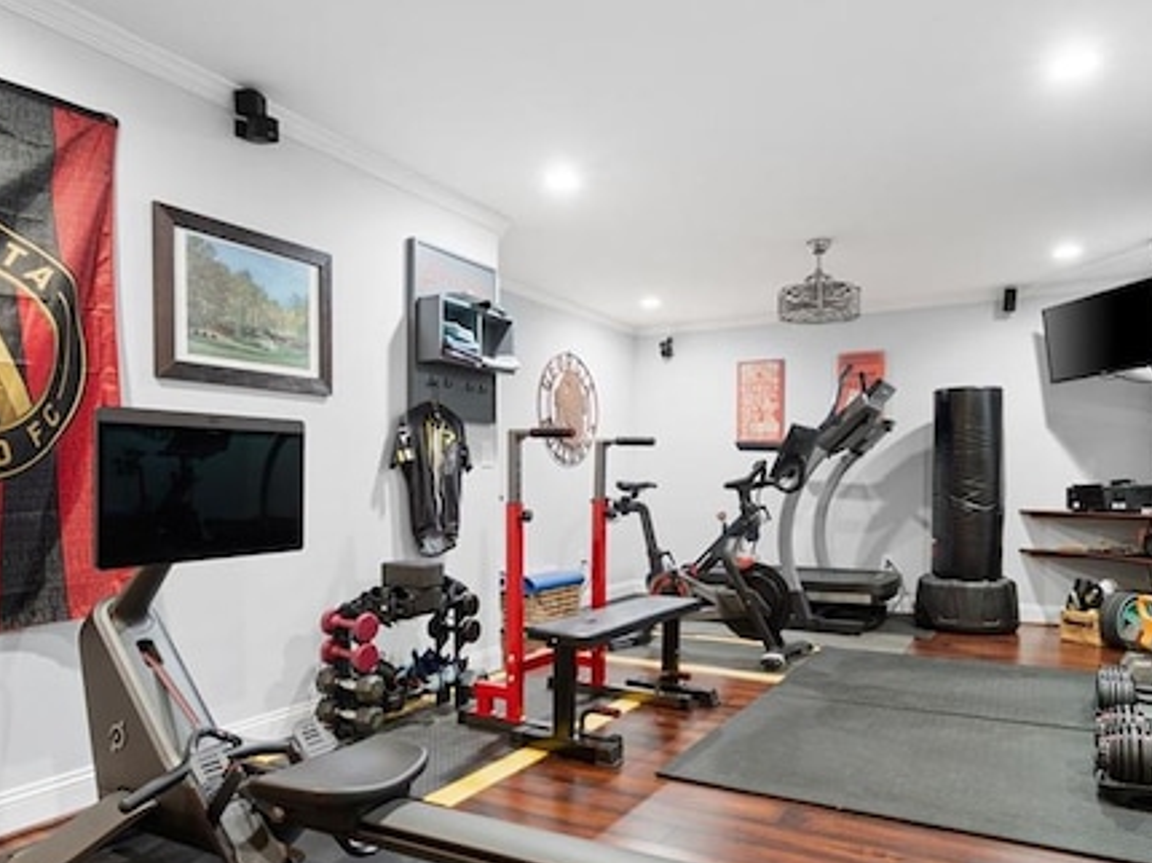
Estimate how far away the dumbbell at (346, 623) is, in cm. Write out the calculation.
Opposite edges: (320, 622), (380, 630)
Actual span ≈ 26.8 cm
Apparent span = √((380 - 320)² + (630 - 622)²) = 61 px
Focal length ≈ 790 px
Distance = focal length · actual span / apparent span = 790 · 26.8 / 61 = 347.1 cm
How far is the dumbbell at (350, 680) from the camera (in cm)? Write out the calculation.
Opposite edges: (316, 678), (386, 686)
Actual span ≈ 31.2 cm
Apparent span = √((386 - 316)² + (686 - 678)²) = 70 px
Distance = focal length · actual span / apparent span = 790 · 31.2 / 70 = 352.1 cm
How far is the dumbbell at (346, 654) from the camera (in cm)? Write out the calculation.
Opposite edges: (319, 652), (380, 660)
Actual span ≈ 27.0 cm
Apparent span = √((380 - 319)² + (660 - 652)²) = 62 px
Distance = focal length · actual span / apparent span = 790 · 27.0 / 62 = 344.0 cm
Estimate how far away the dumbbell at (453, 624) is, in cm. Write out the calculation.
Opposite edges: (426, 625), (481, 625)
Actual span ≈ 28.1 cm
Apparent span = 481 - 426 = 55 px
Distance = focal length · actual span / apparent span = 790 · 28.1 / 55 = 403.6 cm
